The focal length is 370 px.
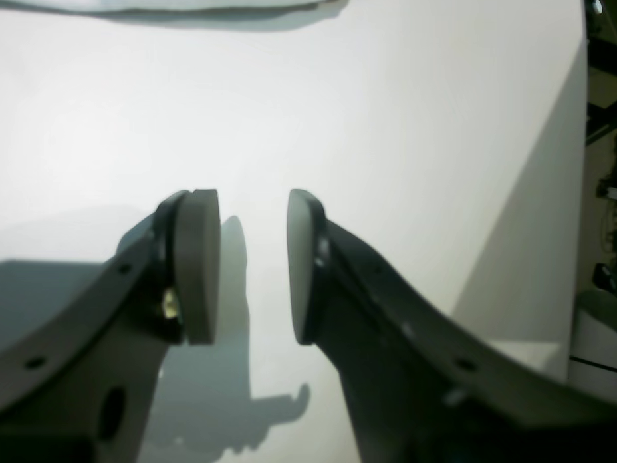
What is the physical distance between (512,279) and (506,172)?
0.075 meters

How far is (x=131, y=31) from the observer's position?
0.120m

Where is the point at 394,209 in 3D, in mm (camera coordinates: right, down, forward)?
(45, -11, 200)

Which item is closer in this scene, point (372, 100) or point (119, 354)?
point (119, 354)

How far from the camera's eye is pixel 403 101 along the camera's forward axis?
0.201m

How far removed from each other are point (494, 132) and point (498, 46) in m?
0.056

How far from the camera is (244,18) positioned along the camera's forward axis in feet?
0.479

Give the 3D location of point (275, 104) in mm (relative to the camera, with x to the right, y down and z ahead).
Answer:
(-14, -54, 154)

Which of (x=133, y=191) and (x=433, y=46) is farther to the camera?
(x=433, y=46)

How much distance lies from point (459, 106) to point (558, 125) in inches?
5.03

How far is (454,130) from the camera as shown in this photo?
8.99 inches

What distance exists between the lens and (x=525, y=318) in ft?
0.946

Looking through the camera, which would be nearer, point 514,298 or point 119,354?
point 119,354

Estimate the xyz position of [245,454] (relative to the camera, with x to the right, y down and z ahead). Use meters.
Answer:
(-0.027, 0.095, 0.153)

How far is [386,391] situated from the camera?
68 mm

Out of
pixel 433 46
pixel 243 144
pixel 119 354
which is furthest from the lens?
pixel 433 46

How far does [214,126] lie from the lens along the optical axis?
5.45 inches

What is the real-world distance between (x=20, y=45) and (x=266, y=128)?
0.087 metres

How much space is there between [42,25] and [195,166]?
0.063 m

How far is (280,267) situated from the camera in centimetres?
15.8

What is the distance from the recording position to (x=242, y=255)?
0.148 m

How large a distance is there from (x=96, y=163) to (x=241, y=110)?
59mm

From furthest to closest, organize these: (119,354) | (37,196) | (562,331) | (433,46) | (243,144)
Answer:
1. (562,331)
2. (433,46)
3. (243,144)
4. (37,196)
5. (119,354)
